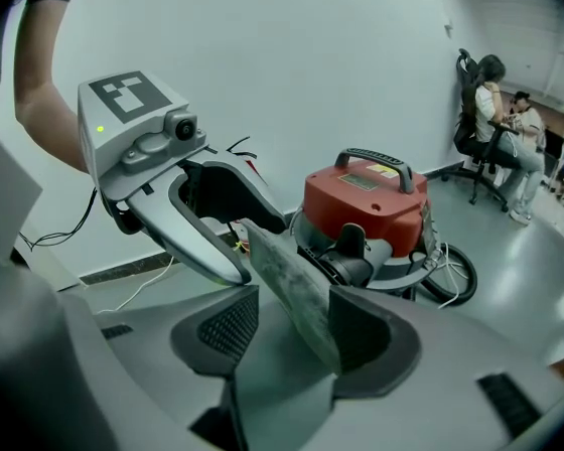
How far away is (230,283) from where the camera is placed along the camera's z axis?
0.299ft

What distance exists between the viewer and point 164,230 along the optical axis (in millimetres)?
81

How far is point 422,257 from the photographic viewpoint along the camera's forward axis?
18.0 cm

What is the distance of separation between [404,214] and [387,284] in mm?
112

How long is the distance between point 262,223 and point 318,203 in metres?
0.11

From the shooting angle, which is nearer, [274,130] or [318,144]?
[274,130]

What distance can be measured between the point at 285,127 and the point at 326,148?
207 mm

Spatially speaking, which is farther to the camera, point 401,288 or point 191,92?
point 191,92

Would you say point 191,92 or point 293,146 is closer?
point 191,92

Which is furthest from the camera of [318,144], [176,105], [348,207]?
[318,144]

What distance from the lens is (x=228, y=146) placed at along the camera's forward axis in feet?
1.58

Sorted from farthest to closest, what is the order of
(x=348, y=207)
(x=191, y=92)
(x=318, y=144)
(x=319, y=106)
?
1. (x=318, y=144)
2. (x=319, y=106)
3. (x=191, y=92)
4. (x=348, y=207)

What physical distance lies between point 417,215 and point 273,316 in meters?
0.44

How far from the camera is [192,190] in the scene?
0.462 ft

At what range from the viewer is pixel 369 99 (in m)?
0.48

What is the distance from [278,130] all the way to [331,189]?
424 millimetres

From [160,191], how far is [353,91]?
740mm

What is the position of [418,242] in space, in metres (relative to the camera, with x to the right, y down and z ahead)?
(0.205, 0.030, 0.180)

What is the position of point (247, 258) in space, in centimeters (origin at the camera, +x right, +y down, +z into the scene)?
(-16.2, 15.4, 69.8)

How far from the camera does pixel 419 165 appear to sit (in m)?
0.82

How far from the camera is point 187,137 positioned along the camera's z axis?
0.347 ft

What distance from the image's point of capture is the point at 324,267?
171mm

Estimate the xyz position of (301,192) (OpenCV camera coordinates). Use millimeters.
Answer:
(91, -153, 691)
